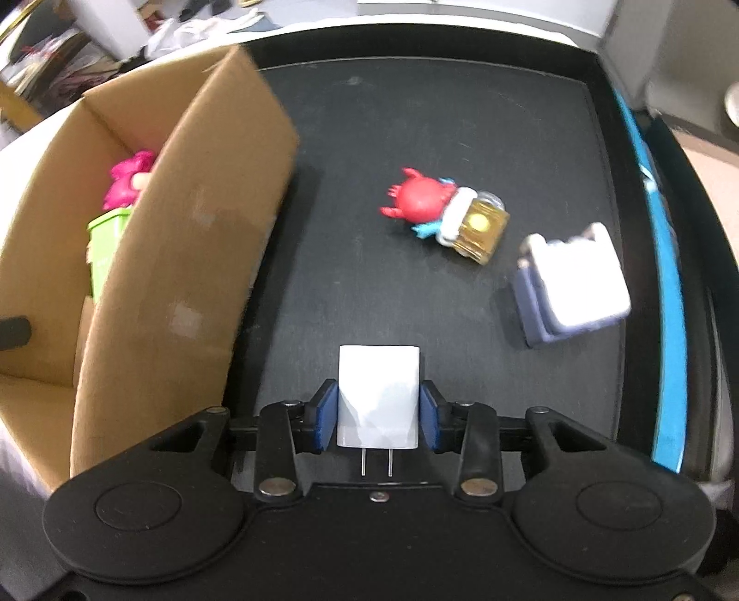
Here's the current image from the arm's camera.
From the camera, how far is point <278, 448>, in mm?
I'd say 71 mm.

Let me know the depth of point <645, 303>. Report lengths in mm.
145 mm, roughly.

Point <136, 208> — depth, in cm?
Roughly 8.9 cm from the viewpoint.

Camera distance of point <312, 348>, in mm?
Around 178 mm.

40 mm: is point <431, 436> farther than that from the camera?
Yes

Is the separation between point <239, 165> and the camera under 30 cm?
Yes

